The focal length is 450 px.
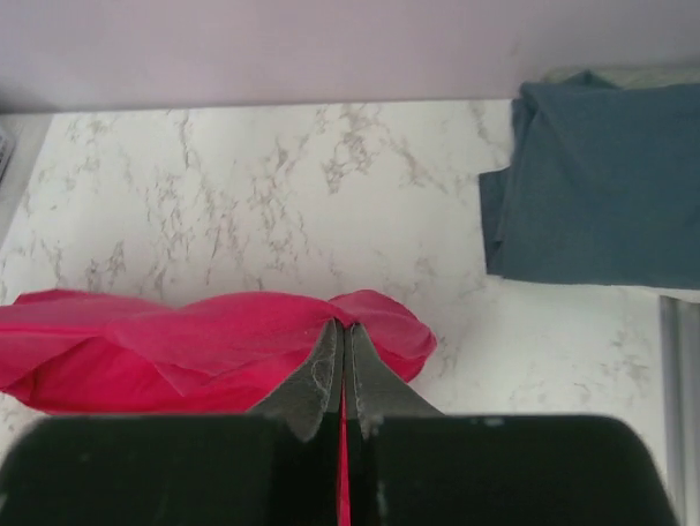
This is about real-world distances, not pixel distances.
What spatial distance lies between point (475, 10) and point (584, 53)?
13.2cm

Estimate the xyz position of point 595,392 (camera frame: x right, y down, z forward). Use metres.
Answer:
(0.243, 0.128, 0.440)

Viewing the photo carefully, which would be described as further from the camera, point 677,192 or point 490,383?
point 490,383

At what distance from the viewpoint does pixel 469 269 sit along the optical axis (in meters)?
0.508

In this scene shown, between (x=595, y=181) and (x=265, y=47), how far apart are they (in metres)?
0.400

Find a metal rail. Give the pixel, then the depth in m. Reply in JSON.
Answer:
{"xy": [690, 396], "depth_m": 0.430}

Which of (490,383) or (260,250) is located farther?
(260,250)

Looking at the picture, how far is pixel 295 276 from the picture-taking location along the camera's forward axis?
0.556m

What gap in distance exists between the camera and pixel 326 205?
1.890 feet

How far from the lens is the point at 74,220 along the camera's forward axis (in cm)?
66.9

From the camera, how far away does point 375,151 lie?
585 millimetres

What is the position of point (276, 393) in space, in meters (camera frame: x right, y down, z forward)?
(-0.015, 0.026, 0.089)

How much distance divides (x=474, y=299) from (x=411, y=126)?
0.241 metres

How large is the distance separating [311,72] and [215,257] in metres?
0.270

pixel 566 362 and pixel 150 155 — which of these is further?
pixel 150 155

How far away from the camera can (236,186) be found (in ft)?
2.031

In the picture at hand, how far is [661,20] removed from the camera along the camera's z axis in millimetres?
433

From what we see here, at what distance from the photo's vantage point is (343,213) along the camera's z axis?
567mm
